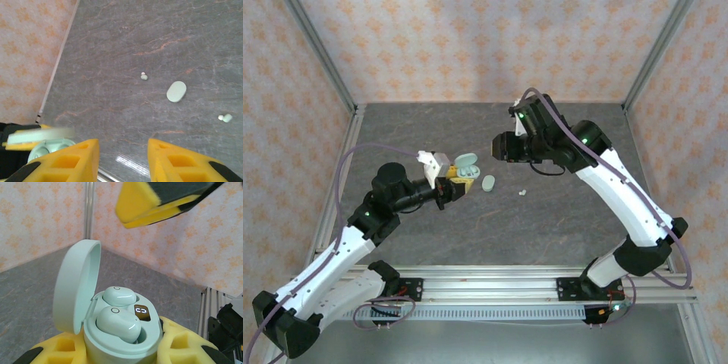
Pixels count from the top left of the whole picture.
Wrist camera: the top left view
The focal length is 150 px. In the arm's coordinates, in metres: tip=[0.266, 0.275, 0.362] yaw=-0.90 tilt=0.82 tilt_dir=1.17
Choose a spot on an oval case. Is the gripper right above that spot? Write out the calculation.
Oval case: pixel (176, 91)
Going straight down, the gripper lands at: (182, 131)
Offset right in the image: about -0.004 m
Offset up in the image: about 0.103 m
Image right, in the arm's axes = (cos(yaw), sin(yaw)) = (cos(-0.90), sin(-0.90)) = (0.622, -0.783)
Image up, in the arm's axes = (-sin(yaw), cos(yaw)) = (0.783, 0.622)
Move = offset right * image right + offset up * image up = -0.004 * (0.622, -0.783) + 0.103 * (0.783, 0.622) = (0.078, 0.067) m
New position = tip + move = (0.266, 0.275) + (0.078, 0.067) = (0.344, 0.342) m
Distance to move = sqrt(0.078^2 + 0.067^2) = 0.103 m
Lined up (within 0.02 m)? 0.103 >= 0.02, so no
